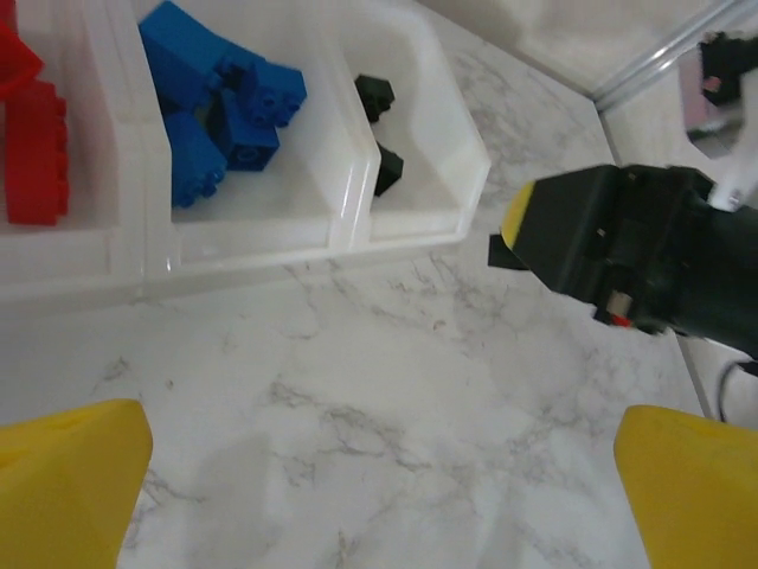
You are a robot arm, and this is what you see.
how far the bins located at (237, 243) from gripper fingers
17.9 centimeters.
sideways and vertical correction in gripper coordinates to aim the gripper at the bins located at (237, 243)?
Left: 7.9 centimeters and down: 3.2 centimeters.
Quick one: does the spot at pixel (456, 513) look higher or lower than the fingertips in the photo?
Lower.
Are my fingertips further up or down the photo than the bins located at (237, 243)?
Down.
